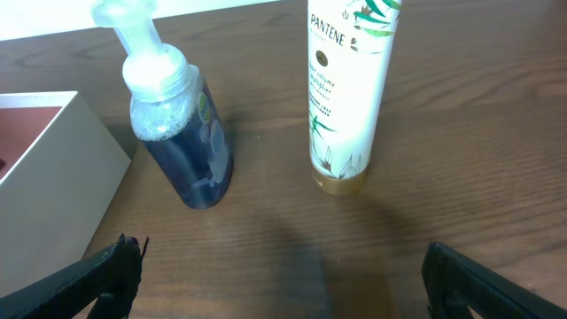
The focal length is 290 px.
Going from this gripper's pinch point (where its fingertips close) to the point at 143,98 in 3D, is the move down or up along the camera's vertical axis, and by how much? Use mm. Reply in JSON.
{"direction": "up", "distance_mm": 73}

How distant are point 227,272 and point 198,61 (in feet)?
1.047

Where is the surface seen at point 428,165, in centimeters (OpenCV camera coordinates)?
(13.4, 0.6, 26.0)

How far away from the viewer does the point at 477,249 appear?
20.7cm

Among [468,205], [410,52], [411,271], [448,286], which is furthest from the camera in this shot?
[410,52]

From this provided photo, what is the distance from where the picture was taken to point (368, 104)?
0.176 m

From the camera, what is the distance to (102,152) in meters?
0.270

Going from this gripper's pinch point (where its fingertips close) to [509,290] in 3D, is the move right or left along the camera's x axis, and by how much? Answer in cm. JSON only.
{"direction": "right", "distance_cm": 5.1}

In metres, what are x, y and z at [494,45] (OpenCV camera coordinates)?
(0.276, -0.145, 0.366)

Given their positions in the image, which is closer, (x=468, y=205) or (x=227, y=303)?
(x=227, y=303)

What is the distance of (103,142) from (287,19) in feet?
1.151

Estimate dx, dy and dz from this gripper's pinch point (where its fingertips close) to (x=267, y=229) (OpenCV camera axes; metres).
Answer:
(-0.011, 0.024, 0.142)

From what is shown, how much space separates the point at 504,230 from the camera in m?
0.214

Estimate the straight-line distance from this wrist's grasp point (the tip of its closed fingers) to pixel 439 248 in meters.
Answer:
0.050

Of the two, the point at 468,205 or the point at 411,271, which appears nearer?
the point at 411,271

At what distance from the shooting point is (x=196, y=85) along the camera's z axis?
0.203 metres

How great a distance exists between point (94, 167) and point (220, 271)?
151 mm

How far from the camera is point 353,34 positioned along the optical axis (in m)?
0.141

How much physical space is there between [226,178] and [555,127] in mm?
314

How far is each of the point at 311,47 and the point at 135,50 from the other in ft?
0.344

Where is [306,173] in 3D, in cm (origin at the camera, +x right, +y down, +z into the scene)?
(2.4, 1.4, 27.0)

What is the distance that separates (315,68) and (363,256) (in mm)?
140

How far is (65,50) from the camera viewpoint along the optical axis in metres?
0.502

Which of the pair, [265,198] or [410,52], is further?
[410,52]

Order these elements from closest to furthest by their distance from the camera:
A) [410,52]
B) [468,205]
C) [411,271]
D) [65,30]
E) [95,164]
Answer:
1. [411,271]
2. [468,205]
3. [95,164]
4. [410,52]
5. [65,30]

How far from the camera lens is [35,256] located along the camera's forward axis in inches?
7.95

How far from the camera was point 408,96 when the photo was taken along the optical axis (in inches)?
12.70
